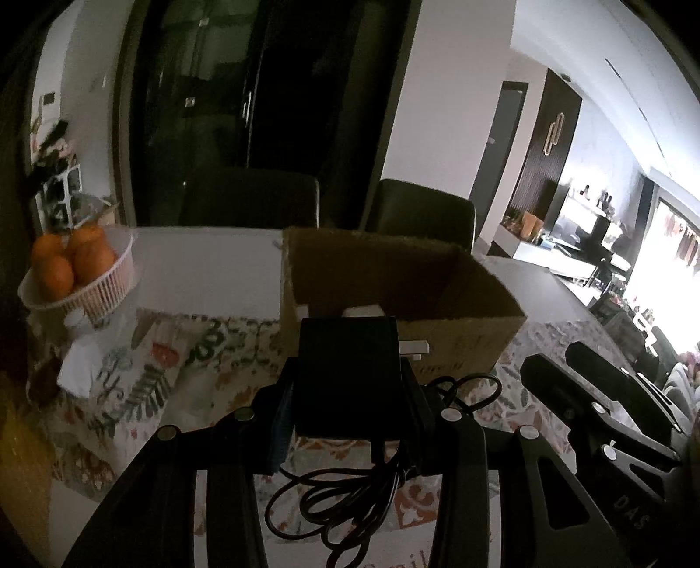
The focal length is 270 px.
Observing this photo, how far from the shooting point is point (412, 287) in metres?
0.358

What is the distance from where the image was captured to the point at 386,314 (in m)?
0.380

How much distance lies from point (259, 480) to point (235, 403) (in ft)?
0.305

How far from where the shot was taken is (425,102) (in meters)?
1.080

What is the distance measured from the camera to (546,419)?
299 mm

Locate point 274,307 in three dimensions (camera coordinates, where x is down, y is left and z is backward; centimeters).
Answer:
(1.5, 10.8, -39.4)

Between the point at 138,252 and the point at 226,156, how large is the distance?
1053 mm

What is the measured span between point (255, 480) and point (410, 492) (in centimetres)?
15.3

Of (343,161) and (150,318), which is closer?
(150,318)

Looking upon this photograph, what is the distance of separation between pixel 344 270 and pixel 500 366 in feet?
0.976

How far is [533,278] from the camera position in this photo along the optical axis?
68.6cm

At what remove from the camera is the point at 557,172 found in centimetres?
208.0

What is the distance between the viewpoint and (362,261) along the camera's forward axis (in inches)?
12.49

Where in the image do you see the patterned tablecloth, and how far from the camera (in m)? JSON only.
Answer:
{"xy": [131, 394], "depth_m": 0.181}

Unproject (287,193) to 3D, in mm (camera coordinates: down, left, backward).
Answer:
(-254, 147, -616)

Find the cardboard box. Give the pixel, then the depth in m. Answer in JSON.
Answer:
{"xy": [459, 335], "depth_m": 0.214}

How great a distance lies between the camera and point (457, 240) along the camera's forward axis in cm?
84.1

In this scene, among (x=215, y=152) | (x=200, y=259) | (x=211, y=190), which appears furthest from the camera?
(x=215, y=152)

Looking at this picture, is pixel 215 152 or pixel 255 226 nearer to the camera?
pixel 255 226

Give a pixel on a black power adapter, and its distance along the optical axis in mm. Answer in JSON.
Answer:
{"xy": [348, 371], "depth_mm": 101}
